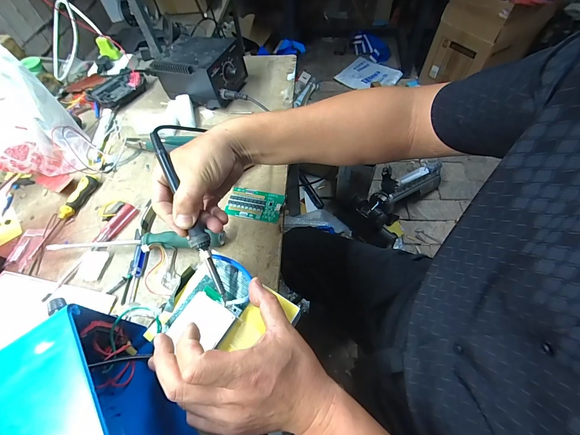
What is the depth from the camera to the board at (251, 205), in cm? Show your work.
Edge pixels: (228, 200), (281, 209)
True span across the view: about 8.8 cm
Apparent span = sqrt((281 - 228)^2 + (209 - 200)^2) = 54 px
Focal length: about 280 px
Depth = focal length * true span / apparent span = 280 * 8.8 / 54 = 45.6 cm
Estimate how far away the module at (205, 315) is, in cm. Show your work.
Edge pixels: (216, 291), (173, 345)
True span across the view: about 7.5 cm
Apparent span = sqrt((216 - 173)^2 + (345 - 291)^2) = 69 px
Depth = focal length * true span / apparent span = 280 * 7.5 / 69 = 30.4 cm
